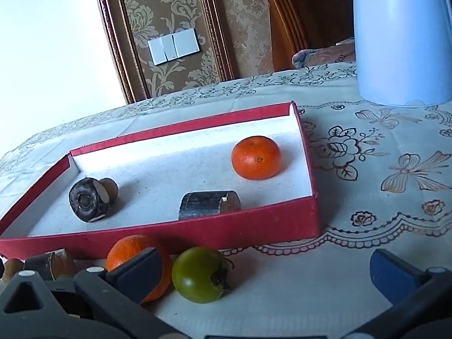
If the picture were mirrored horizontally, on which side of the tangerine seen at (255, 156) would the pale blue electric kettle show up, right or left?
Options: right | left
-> left
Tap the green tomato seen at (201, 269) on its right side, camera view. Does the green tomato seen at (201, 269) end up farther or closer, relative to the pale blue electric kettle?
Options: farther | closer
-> farther
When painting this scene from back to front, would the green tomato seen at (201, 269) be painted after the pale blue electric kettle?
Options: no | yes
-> yes
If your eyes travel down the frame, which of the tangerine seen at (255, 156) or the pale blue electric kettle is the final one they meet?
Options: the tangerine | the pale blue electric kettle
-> the tangerine
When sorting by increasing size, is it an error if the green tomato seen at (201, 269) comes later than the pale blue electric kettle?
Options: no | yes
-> yes
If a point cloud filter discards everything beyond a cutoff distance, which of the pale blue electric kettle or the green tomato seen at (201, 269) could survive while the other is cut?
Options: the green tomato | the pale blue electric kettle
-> the green tomato
